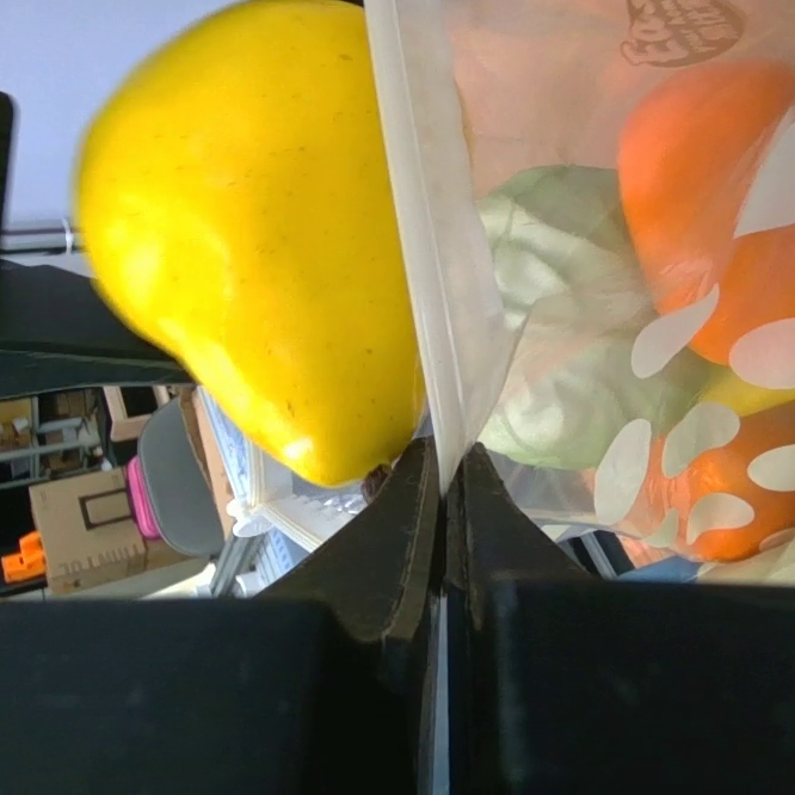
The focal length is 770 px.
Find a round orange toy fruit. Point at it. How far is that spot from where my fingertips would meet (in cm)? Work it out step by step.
Where the fingertips would meet: at (439, 451), depth ~ 14.9 cm
Round orange toy fruit: at (720, 136), depth ~ 17.5 cm
Ahead = object depth - fingertip depth = 17.5 - 14.9 = 2.6 cm
Right of the fingertips ~ 6.4 cm
Down from the fingertips ~ -6.9 cm
Straight-line distance = sqrt(ahead**2 + right**2 + down**2) = sqrt(2.6**2 + 6.4**2 + (-6.9)**2) = 9.8 cm
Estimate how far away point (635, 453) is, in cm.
22.1
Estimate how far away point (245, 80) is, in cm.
12.2
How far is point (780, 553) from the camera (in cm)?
24.3
